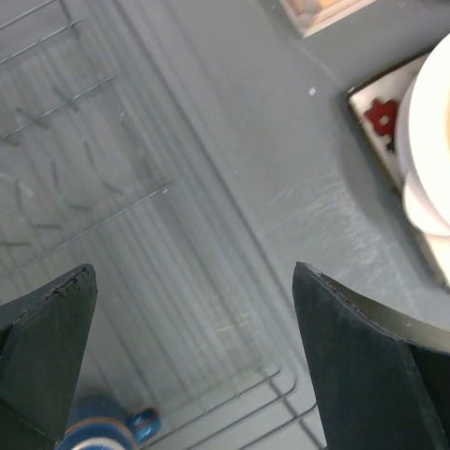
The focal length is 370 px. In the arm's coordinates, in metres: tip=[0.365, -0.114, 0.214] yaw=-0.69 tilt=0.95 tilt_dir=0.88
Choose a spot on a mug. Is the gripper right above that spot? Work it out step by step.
Mug: at (98, 424)
Going straight down, the gripper lands at: (194, 263)
Error right in the image ≈ -0.068 m
Error up in the image ≈ -0.113 m
Image right, in the arm's axes = (cos(yaw), sin(yaw)) = (cos(-0.69), sin(-0.69)) = (0.771, -0.637)
Image up, in the arm's axes = (-sin(yaw), cos(yaw)) = (0.637, 0.771)
Move = error right × image right + error up × image up = -0.068 × (0.771, -0.637) + (-0.113) × (0.637, 0.771) = (-0.124, -0.044) m
New position = tip + move = (0.365, -0.114) + (-0.124, -0.044) = (0.241, -0.158) m
Length of the move = √((-0.124)² + (-0.044)²) = 0.132 m
Lined up (within 0.02 m)? 0.132 ≥ 0.02, so no
